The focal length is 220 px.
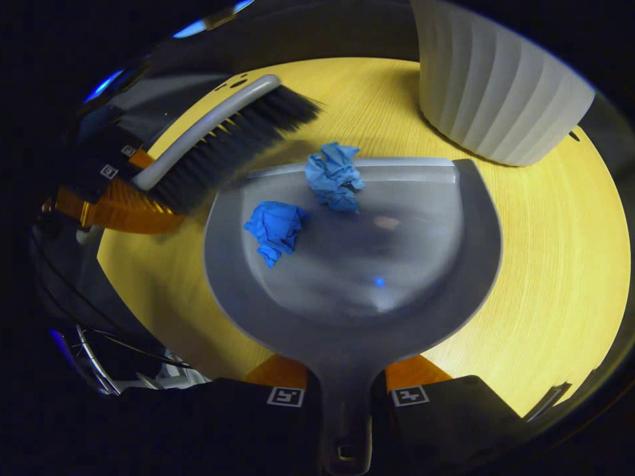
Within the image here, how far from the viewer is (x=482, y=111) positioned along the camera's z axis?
10.3 cm

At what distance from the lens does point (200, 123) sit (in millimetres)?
85

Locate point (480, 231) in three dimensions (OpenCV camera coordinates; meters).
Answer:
(0.105, -0.006, 0.107)

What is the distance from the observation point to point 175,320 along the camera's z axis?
0.649ft

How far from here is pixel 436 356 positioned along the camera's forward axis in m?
0.119

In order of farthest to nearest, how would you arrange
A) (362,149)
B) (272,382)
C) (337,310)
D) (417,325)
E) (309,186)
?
1. (362,149)
2. (309,186)
3. (337,310)
4. (417,325)
5. (272,382)

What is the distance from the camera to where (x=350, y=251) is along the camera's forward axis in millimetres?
150

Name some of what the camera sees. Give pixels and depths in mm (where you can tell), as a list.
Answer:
- desktop (552, 264)
- bin (499, 92)
- dustpan (380, 264): 141 mm
- broom (228, 138): 102 mm

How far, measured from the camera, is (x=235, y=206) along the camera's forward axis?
0.170 m

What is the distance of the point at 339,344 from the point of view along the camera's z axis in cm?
11.0

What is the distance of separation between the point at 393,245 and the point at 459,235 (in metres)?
0.051

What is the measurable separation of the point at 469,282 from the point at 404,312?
0.048m

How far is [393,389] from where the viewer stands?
6.1cm

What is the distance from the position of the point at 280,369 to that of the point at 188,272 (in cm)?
18.2

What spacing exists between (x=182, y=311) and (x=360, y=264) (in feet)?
0.695

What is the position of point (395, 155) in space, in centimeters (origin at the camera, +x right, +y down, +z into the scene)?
(7.7, -9.6, 19.0)

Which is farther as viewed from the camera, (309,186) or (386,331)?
(309,186)

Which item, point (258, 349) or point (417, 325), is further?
point (258, 349)
